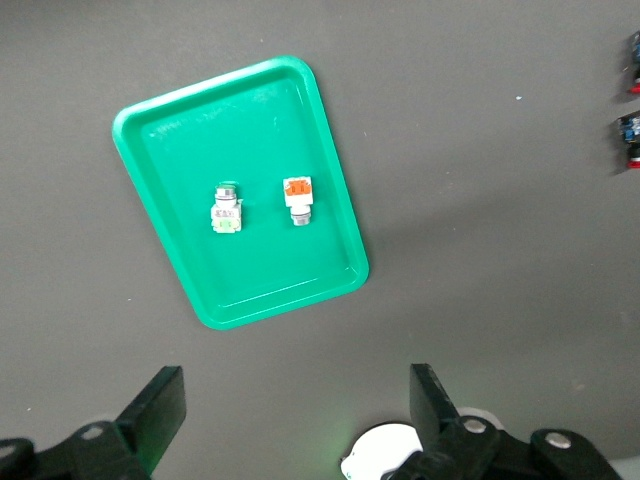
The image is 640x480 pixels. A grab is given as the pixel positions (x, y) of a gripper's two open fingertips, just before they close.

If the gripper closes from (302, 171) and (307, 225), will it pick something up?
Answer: Yes

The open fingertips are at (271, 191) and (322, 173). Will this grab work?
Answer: Yes

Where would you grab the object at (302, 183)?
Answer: [[279, 202], [319, 196]]

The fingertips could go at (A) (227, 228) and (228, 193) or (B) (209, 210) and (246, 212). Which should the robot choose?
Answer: B

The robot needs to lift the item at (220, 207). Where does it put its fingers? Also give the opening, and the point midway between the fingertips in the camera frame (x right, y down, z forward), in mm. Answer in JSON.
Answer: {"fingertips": [[206, 206], [248, 205]], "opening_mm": 59, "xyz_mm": [-134, -53, 545]}

